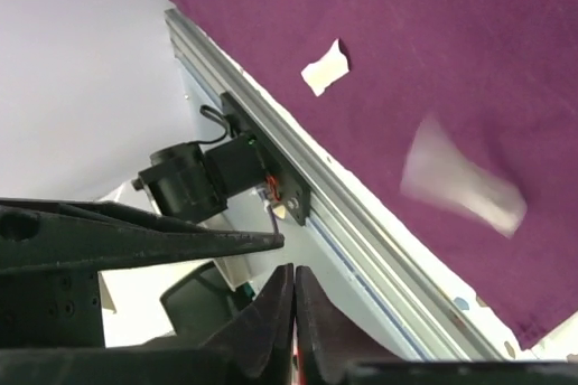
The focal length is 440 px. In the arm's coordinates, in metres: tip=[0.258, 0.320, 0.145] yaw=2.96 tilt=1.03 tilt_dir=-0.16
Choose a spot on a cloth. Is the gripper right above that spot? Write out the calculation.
Cloth: at (515, 40)
Going straight down, the gripper lands at: (551, 139)
Gap right in the image ≈ -0.033 m
Gap up in the image ≈ 0.031 m
Image right, in the arm's axes = (cos(yaw), sin(yaw)) = (cos(2.96), sin(2.96)) = (-0.984, 0.181)
Image up, in the arm's axes = (-sin(yaw), cos(yaw)) = (-0.181, -0.984)
Move = gap right × image right + gap up × image up = -0.033 × (-0.984, 0.181) + 0.031 × (-0.181, -0.984) = (0.027, -0.036) m
Goal = tip + move = (0.258, 0.320) + (0.027, -0.036) = (0.285, 0.284) m
Distance to move = √(0.027² + (-0.036)²) = 0.045 m
Lined up (within 0.02 m)? 0.045 ≥ 0.02, so no
